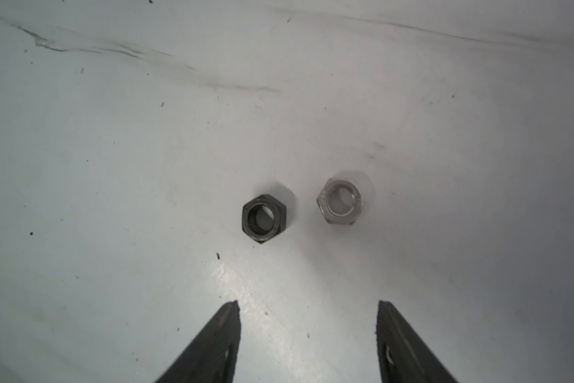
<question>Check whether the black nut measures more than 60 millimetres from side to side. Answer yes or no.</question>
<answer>no</answer>
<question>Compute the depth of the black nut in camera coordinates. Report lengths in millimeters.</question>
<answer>approximately 132 millimetres</answer>
